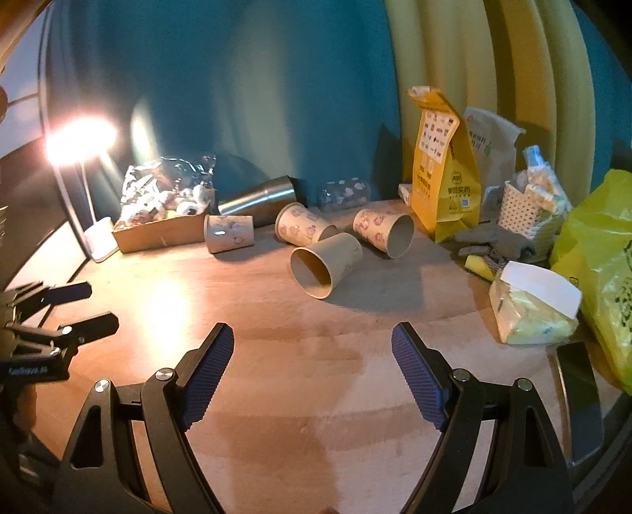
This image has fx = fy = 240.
Q: Kindly provide the distance between pixel (355, 180) and the wooden table at pixel (277, 395). Use millimeters. Tell me briefly.
A: roughly 436 millimeters
Q: Which of these is closer to the viewer: pixel (355, 180) or the wooden table at pixel (277, 395)? Tell me briefly.
A: the wooden table at pixel (277, 395)
Q: How far away from the viewer does pixel (273, 123) sit, in millimeters? Tell me briefly.
A: Close to 444 millimeters.
Q: how far away is pixel (328, 200) from the camera in this shot
Use millimeters. Answer in a sentence.
A: I'd say 492 millimeters.
Q: How long would a straight line from pixel (328, 200) to pixel (143, 180) be, in millimeters? Answer in a sentence.
A: I get 420 millimeters.
Q: Looking at this photo, what's the depth of pixel (262, 104), in millimeters? Tell me briefly.
A: Somewhere near 417 millimeters.
Q: Pixel (299, 348) is how far from the camera, in millimeters? Tell me briefly.
A: Maybe 260 millimeters.
Q: For this image, determine the depth of pixel (360, 74). Use millimeters. Tell me briefly.
A: Around 388 millimeters.
